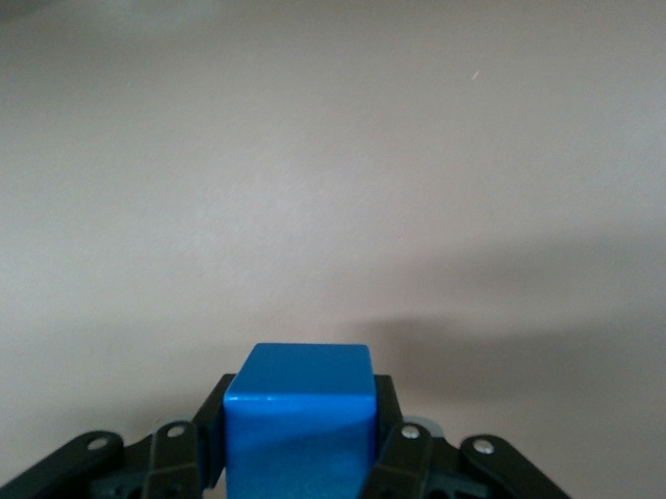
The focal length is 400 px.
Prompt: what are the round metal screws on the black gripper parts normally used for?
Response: fastening parts together

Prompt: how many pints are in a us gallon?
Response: 8 pints

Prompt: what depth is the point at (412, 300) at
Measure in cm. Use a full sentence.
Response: The estimated depth of the point at (412, 300) from the camera is 26.7 centimeters.

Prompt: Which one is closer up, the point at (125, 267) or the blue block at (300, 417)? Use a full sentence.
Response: Of the point at (125, 267) and the blue block at (300, 417), the one in front from the camera's view is the blue block at (300, 417).

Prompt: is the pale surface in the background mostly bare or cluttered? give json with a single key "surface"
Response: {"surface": "bare"}

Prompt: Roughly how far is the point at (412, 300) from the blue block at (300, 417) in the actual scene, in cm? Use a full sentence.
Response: A string stretched from the point at (412, 300) to the blue block at (300, 417) would measure 16.1 centimeters.

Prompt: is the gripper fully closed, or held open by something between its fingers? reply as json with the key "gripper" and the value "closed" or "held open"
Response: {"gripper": "held open"}

